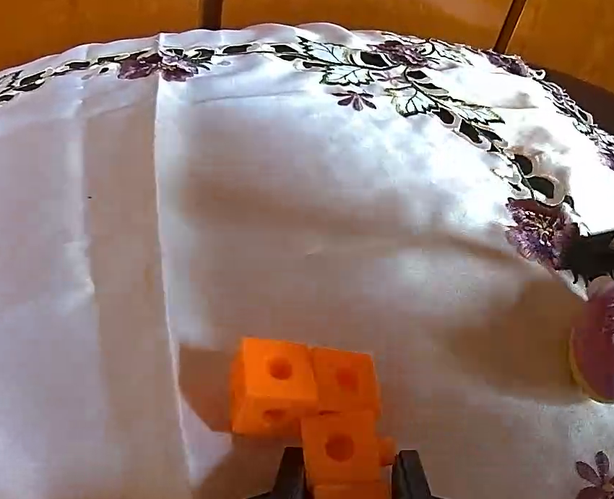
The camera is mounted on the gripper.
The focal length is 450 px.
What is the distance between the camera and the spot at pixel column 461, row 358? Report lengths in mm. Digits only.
152
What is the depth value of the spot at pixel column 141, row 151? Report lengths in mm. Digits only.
214
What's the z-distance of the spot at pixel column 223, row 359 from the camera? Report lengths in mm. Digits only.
138
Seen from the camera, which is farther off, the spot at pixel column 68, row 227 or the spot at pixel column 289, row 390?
spot at pixel column 68, row 227
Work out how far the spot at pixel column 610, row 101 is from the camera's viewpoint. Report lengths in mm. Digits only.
494
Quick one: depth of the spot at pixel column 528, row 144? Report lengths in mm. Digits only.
298
